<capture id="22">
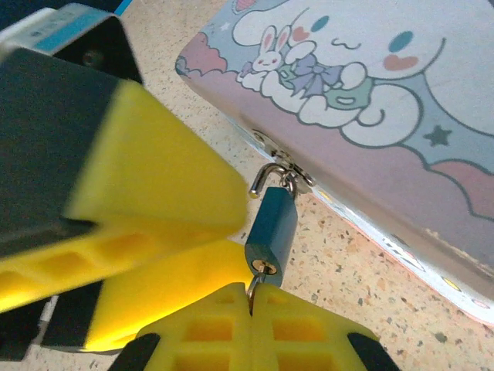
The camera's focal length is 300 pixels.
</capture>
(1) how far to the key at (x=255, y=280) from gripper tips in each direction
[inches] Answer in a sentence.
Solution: Along the gripper's own axes, the key at (x=255, y=280) is offset from the fingertips by 0.0 inches right, 0.1 inches up and 0.2 inches forward.
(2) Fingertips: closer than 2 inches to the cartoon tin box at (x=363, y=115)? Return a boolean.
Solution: false
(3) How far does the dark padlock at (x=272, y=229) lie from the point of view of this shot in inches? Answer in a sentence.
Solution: From where the picture was taken, the dark padlock at (x=272, y=229) is about 3.6 inches away.
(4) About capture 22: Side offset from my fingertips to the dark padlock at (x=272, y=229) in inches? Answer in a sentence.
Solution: The off-center distance of the dark padlock at (x=272, y=229) from the gripper centerline is 0.2 inches right.
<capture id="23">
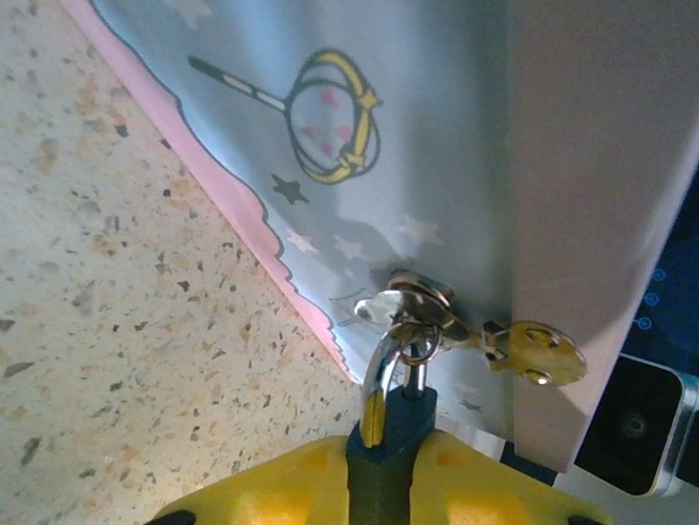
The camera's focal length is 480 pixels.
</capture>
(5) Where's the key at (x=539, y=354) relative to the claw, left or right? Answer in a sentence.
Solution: The key at (x=539, y=354) is positioned to the gripper's right.
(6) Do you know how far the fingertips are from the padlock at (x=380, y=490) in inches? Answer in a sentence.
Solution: Right now, the padlock at (x=380, y=490) is 0.5 inches from the gripper tips.
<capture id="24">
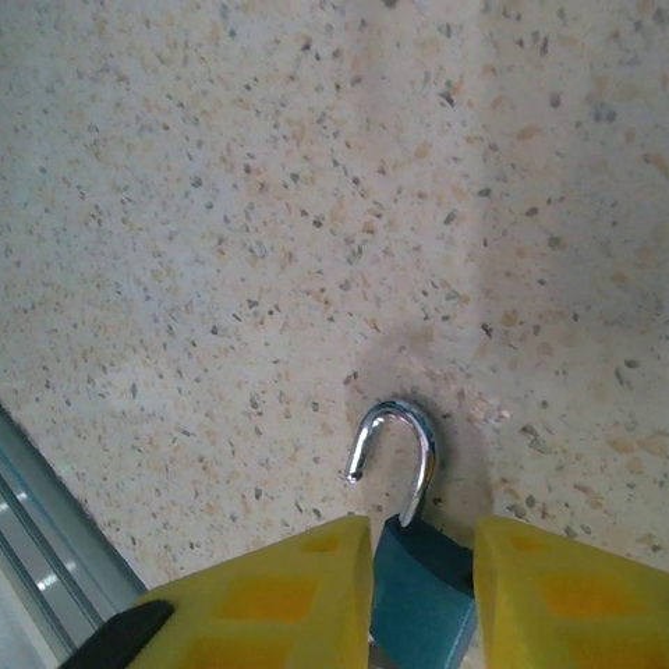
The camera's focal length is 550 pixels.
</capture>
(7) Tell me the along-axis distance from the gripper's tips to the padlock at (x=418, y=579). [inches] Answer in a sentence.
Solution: Projected onto the approach axis, the distance from the fingertips to the padlock at (x=418, y=579) comes to 0.2 inches.
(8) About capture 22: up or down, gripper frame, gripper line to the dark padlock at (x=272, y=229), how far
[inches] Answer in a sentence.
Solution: Seen from the wrist camera, the dark padlock at (x=272, y=229) sits off the gripper axis vertically, at 0.8 inches up.
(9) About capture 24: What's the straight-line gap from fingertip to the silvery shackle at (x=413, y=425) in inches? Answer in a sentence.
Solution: The silvery shackle at (x=413, y=425) lies roughly 1.0 inches from the fingertips.
